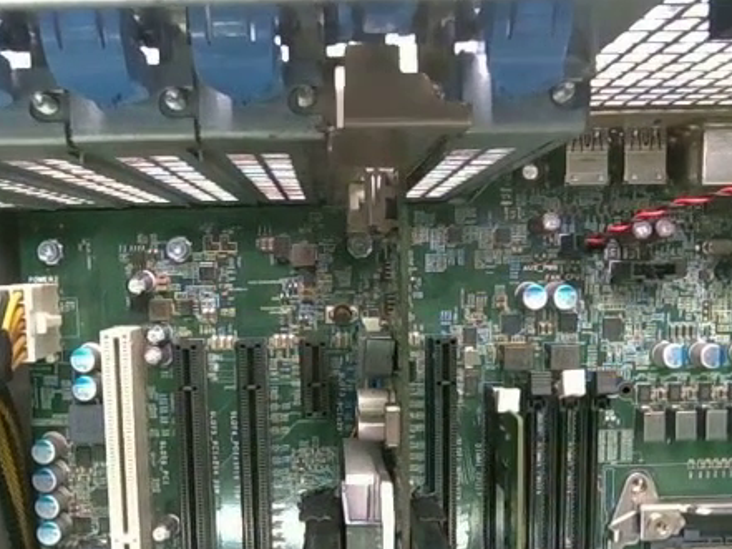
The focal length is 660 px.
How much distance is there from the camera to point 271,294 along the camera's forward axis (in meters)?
0.212

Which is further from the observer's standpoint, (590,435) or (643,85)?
(590,435)

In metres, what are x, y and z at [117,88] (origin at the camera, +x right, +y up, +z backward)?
(-0.036, 0.027, -0.095)

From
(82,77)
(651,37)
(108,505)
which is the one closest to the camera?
(82,77)

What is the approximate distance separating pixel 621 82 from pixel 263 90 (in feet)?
0.311

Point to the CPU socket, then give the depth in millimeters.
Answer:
(719, 538), 218 millimeters

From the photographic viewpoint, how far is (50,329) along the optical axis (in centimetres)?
19.8

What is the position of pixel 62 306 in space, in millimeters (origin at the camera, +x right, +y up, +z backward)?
(-99, -10, -209)

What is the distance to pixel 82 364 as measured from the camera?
203 millimetres

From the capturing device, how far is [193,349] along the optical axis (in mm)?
205

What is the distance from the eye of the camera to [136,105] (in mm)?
102

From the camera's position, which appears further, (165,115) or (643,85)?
(643,85)

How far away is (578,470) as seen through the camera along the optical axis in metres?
0.214

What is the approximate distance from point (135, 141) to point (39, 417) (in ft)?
0.470

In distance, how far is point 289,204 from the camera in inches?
8.33

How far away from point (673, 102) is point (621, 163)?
3.0 centimetres

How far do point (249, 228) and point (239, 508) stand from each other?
93 mm

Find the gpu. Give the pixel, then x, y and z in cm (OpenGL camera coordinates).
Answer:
(372, 538), at (0.1, -5.2, -12.6)

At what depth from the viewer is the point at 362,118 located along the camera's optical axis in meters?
0.104
